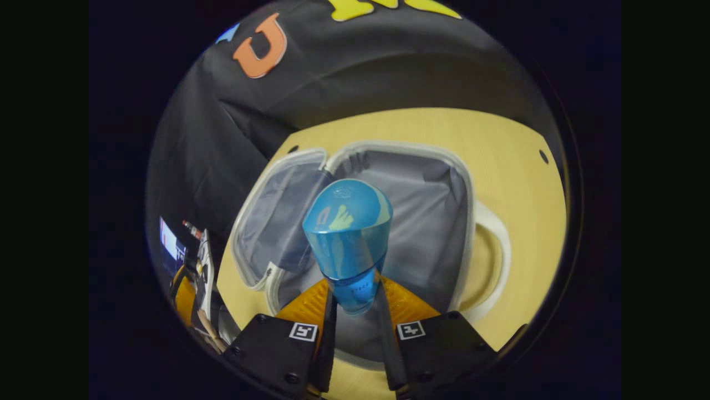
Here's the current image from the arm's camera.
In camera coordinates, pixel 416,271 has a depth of 205 millimetres.
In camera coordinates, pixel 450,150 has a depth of 276 millimetres.
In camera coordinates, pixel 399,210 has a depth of 261 millimetres.
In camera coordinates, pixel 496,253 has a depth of 168 millimetres.
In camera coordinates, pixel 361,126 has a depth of 442 millimetres.
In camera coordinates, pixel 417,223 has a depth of 240 millimetres.
